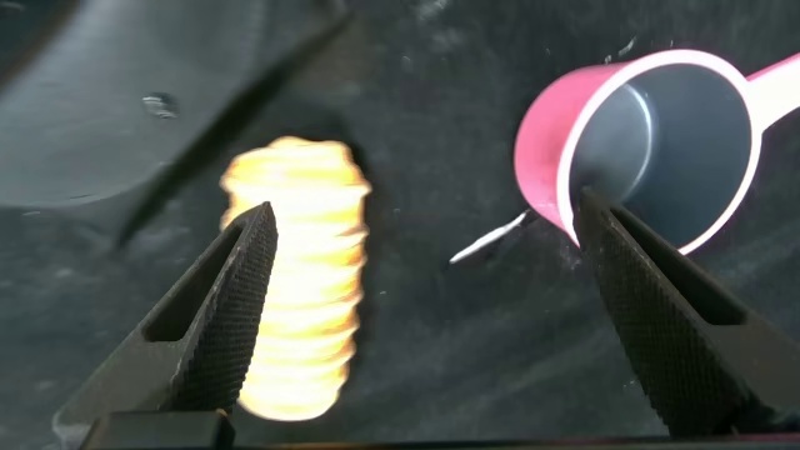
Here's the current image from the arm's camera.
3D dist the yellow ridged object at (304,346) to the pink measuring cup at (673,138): 202 mm
